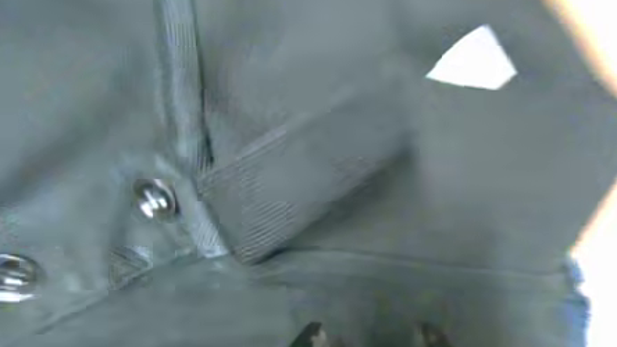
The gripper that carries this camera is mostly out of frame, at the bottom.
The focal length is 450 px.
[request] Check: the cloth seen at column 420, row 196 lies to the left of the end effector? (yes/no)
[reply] no
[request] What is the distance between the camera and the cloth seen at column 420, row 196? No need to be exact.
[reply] 14 centimetres
